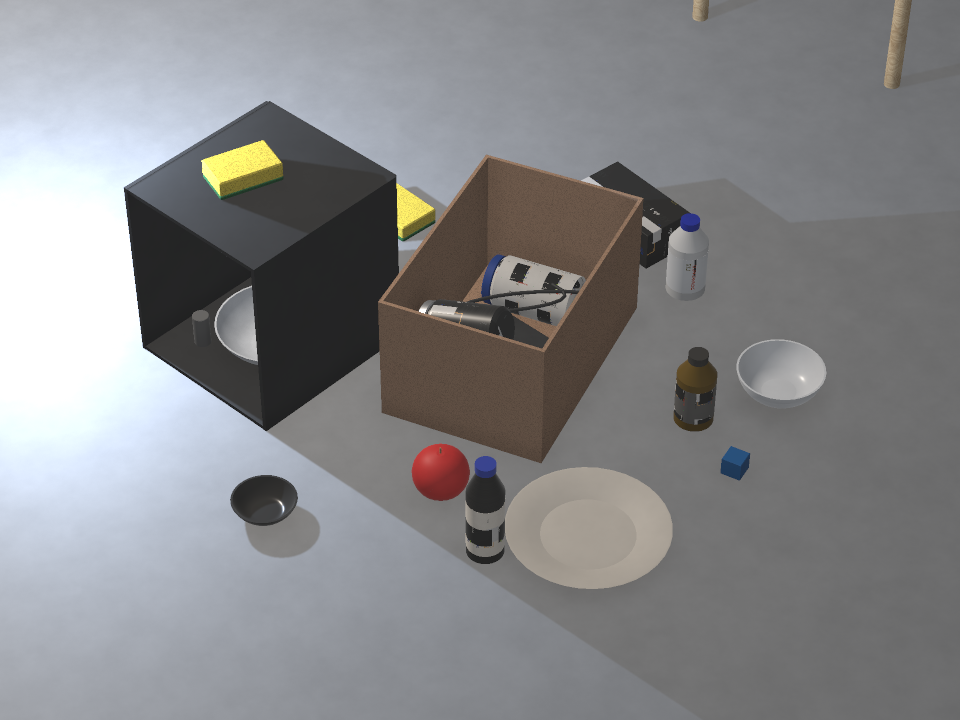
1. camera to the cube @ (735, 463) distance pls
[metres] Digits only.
3.61
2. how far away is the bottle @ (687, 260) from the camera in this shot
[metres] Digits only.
3.87
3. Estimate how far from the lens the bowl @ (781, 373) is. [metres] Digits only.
3.79
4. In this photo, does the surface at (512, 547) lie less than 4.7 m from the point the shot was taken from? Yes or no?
yes
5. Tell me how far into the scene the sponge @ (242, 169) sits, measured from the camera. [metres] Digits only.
3.61
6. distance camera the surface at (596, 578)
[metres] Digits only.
3.47
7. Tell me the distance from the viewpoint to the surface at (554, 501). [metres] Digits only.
3.59
